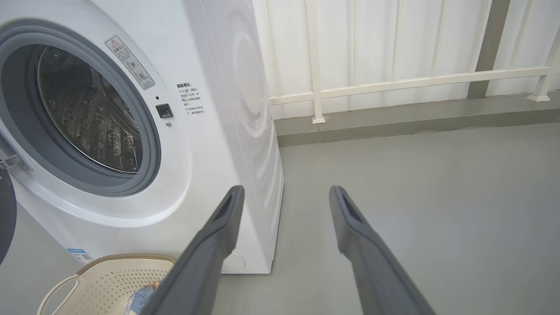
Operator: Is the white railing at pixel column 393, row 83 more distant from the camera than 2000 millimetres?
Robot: no
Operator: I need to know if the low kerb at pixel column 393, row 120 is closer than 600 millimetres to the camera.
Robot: no
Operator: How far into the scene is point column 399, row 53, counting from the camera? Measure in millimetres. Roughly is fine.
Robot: roughly 938 millimetres
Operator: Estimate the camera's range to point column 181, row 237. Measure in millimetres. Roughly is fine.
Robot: roughly 474 millimetres
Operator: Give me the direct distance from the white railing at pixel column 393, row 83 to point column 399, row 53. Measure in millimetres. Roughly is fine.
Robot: roughly 130 millimetres
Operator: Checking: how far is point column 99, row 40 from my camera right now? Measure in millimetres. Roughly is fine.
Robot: roughly 289 millimetres
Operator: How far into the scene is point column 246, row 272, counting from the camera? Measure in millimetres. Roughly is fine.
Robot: roughly 529 millimetres
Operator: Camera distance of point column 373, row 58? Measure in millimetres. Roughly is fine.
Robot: roughly 960 millimetres
